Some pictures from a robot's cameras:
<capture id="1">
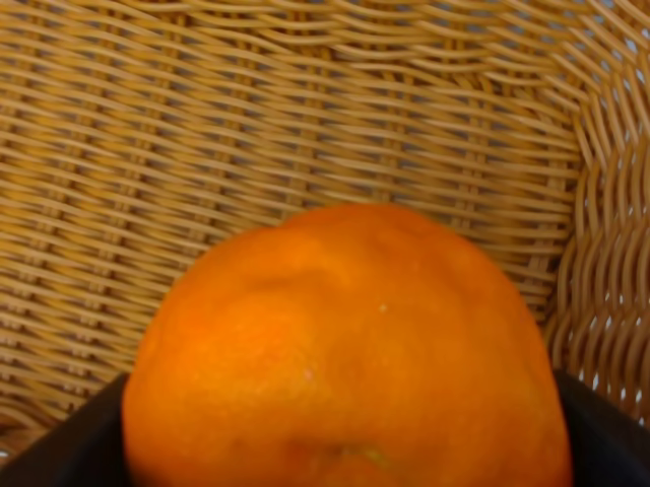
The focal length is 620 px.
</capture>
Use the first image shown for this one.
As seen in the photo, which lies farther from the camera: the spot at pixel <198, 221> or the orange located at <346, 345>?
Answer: The spot at pixel <198, 221>
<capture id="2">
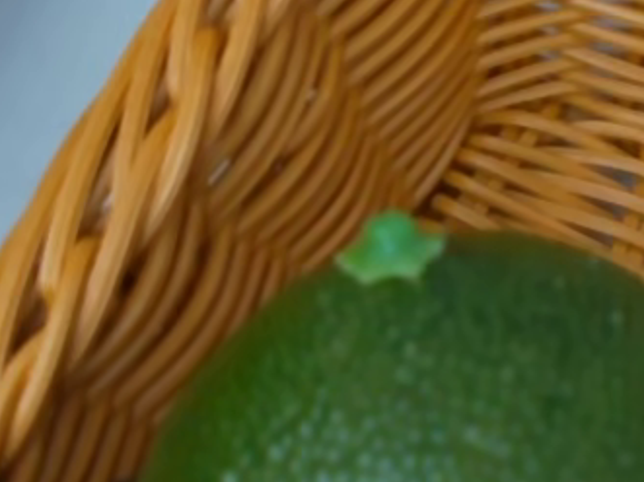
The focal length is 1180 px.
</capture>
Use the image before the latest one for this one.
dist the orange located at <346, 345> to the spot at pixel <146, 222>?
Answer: Approx. 12.2 centimetres
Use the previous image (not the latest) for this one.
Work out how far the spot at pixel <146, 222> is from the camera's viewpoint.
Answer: Approx. 18.7 centimetres
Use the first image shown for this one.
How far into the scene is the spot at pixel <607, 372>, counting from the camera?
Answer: Approx. 15.8 centimetres
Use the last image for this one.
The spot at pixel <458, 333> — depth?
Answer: Approx. 8.4 centimetres
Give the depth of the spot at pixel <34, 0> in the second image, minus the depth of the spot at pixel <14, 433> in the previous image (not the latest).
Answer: 3.6 centimetres
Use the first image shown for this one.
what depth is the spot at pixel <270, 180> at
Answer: Approx. 18.6 centimetres
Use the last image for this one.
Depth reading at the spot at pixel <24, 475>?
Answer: Approx. 12.6 centimetres
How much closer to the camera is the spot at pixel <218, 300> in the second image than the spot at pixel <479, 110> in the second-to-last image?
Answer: 3.9 centimetres
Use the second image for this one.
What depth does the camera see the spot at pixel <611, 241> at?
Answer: Approx. 18.6 centimetres
